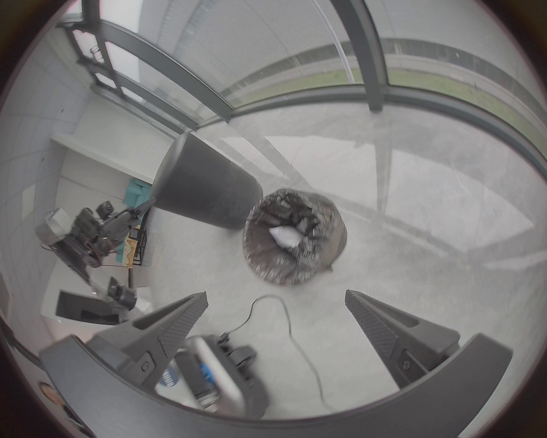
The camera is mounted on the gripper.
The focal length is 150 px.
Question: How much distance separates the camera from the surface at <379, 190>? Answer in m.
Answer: 0.441m

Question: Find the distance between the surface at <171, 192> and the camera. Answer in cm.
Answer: 44.3cm

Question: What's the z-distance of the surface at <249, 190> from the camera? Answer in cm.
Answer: 65.8cm

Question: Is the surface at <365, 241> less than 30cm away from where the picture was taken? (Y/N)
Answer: N

